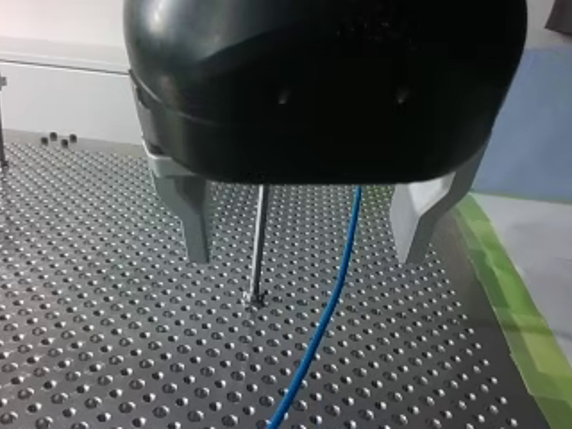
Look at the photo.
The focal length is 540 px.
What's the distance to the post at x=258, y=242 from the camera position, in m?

Roughly 0.414 meters.

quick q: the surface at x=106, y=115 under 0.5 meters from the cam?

No.

